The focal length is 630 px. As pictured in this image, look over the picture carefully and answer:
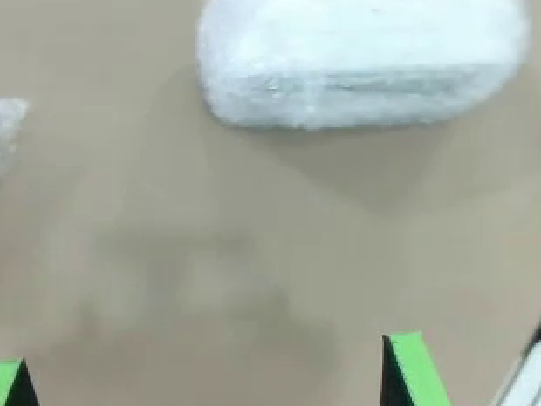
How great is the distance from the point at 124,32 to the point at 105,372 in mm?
182

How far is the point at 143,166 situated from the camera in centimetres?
32.4

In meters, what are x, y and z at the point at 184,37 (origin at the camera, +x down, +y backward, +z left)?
(-0.090, -0.335, 0.046)

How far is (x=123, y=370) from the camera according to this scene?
311 mm

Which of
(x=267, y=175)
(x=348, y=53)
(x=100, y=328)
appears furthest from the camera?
(x=267, y=175)

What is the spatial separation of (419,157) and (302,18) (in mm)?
121

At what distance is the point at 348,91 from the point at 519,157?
145 millimetres

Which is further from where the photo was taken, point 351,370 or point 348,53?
point 351,370

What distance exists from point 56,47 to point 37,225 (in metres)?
0.098

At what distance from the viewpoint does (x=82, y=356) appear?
309 millimetres

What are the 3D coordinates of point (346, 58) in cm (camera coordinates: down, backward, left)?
(-6.1, -26.3, -3.3)

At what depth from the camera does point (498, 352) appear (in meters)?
0.340

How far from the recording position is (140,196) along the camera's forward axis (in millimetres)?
322

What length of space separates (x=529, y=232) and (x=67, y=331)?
0.263 meters

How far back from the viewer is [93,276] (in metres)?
0.314

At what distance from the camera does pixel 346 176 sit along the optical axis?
33.9 cm

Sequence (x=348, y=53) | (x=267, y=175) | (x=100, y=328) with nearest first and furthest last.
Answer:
(x=348, y=53)
(x=100, y=328)
(x=267, y=175)

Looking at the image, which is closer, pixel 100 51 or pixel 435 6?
pixel 435 6

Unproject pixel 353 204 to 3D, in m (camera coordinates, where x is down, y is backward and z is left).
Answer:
(0.001, -0.338, -0.044)

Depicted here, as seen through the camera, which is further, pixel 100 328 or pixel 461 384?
pixel 461 384

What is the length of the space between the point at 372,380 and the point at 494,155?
145 mm

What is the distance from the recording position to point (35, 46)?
32.3cm

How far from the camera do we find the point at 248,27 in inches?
10.26
